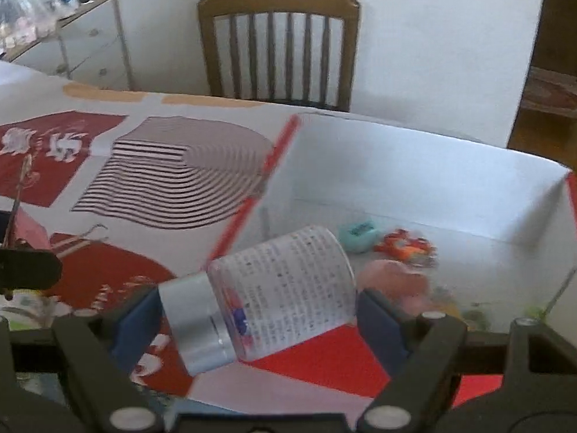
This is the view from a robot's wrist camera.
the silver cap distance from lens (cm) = 13
